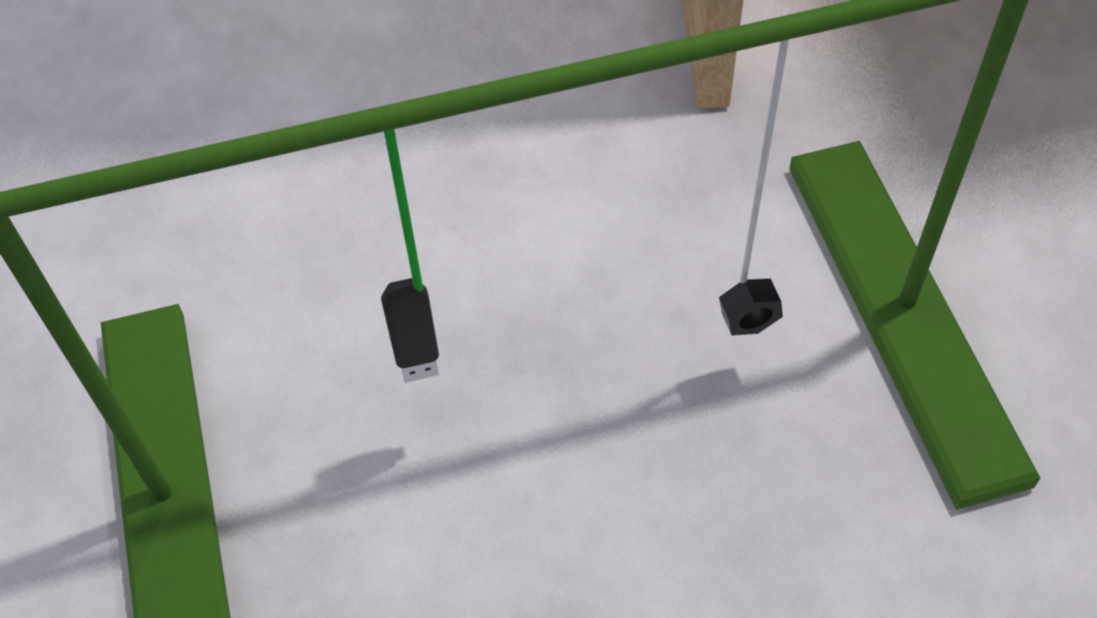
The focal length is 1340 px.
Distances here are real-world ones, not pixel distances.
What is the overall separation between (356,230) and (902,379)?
0.223 metres

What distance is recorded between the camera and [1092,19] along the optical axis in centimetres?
60.0

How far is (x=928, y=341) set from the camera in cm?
49.5

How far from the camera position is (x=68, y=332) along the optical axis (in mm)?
378

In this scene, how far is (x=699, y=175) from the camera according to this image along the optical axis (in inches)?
21.91

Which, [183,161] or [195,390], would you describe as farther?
[195,390]

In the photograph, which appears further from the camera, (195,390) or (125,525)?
(195,390)

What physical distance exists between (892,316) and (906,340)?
0.037 feet

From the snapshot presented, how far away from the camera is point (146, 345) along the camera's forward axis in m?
0.503

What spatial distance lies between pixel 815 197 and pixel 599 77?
0.207 meters

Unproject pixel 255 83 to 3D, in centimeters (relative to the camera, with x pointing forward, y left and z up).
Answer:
(59.1, 12.9, 9.9)

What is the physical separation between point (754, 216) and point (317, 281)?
18.9 centimetres

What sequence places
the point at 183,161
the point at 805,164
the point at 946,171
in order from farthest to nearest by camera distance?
1. the point at 805,164
2. the point at 946,171
3. the point at 183,161

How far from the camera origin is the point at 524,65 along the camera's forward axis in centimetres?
59.3

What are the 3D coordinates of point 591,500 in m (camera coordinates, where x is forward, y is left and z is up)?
(0.477, -0.015, -0.068)

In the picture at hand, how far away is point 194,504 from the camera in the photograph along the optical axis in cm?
46.7

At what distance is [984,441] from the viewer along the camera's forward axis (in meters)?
0.472
